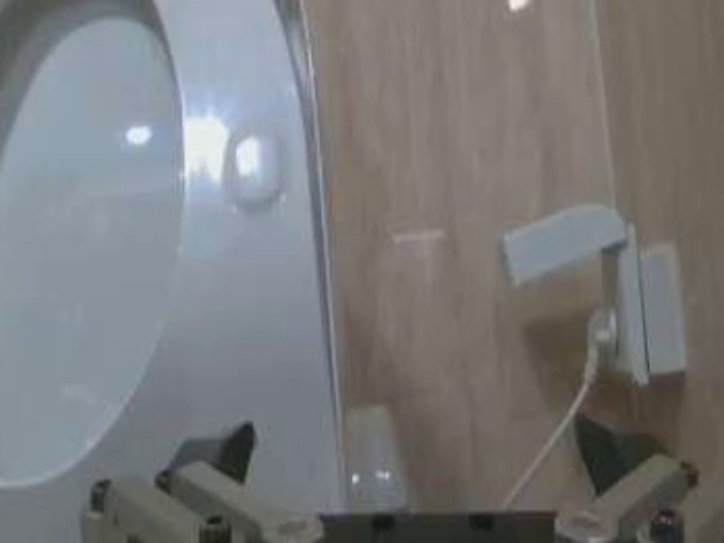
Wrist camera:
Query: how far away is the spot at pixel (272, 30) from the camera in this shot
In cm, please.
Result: 44.7
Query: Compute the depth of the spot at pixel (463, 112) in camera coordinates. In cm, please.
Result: 77.5
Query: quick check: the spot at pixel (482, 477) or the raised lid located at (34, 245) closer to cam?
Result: raised lid located at (34, 245)
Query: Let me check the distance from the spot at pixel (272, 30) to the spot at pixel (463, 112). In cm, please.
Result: 37.4
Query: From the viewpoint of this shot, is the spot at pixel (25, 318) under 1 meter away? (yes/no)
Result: yes
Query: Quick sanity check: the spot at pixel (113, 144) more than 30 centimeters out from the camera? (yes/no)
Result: yes
